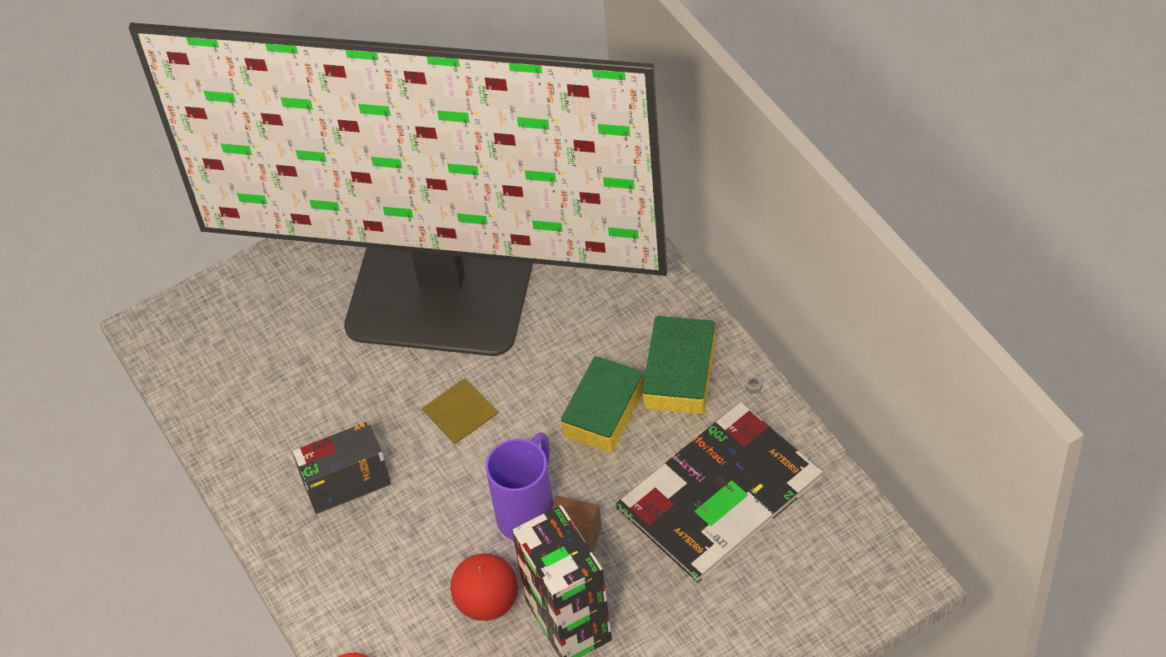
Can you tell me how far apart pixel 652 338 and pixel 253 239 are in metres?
1.502

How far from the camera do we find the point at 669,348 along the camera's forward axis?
253.8 cm

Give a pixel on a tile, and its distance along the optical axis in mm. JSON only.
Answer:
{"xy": [460, 410], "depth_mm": 2549}

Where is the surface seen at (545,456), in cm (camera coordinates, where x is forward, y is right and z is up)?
(236.8, -4.3, -14.5)

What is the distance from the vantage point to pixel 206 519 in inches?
138.48

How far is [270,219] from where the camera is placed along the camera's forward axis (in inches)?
101.59

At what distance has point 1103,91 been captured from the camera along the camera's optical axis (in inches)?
154.64

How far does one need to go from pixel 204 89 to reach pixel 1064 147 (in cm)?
197.2

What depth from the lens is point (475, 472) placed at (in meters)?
2.499

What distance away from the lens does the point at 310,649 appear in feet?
7.794

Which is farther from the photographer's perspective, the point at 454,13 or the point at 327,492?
the point at 454,13

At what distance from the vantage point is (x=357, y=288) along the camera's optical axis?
2.662 m

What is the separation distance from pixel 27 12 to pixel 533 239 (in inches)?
83.46

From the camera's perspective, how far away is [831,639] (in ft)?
7.658

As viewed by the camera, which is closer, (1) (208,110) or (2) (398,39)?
(1) (208,110)

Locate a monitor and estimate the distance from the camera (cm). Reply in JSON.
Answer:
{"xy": [416, 167], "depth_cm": 244.4}

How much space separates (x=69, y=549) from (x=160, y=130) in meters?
0.933

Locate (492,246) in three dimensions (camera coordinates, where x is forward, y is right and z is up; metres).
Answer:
(2.545, -0.110, 0.100)

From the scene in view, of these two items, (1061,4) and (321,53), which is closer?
(321,53)
